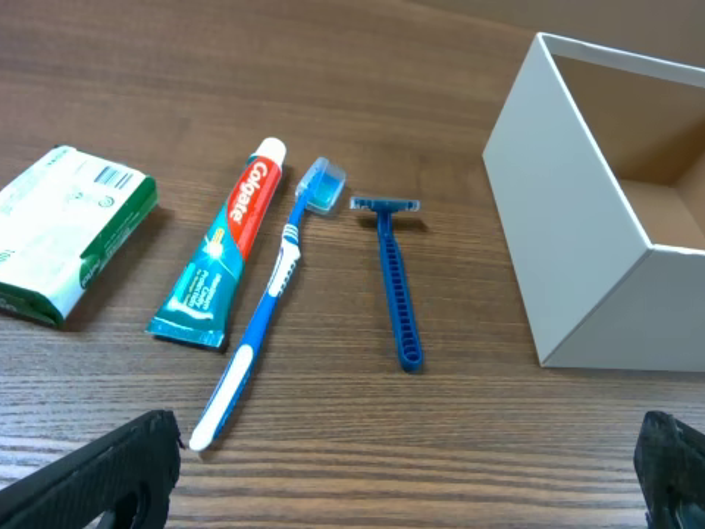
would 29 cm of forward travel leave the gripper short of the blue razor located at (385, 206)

no

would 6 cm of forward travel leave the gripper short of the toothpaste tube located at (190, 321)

yes

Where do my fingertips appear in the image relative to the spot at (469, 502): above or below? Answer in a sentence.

The fingertips appear above the spot at (469, 502) in the image.

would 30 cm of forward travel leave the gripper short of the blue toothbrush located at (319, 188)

no

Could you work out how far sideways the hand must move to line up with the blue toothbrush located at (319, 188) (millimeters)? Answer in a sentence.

The lateral move that lines the hand up with the blue toothbrush located at (319, 188) is 57 mm left.

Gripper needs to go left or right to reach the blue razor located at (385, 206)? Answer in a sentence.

To center on the blue razor located at (385, 206), the arm must translate left.

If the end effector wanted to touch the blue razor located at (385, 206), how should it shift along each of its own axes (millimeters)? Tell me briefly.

You'd move 16 mm left, 25 mm down and 211 mm forward.

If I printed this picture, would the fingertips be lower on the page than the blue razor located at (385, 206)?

Yes.

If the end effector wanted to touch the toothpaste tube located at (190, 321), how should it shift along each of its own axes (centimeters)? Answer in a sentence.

It's 10.3 cm left, 4.9 cm down and 11.7 cm forward in the gripper's frame.

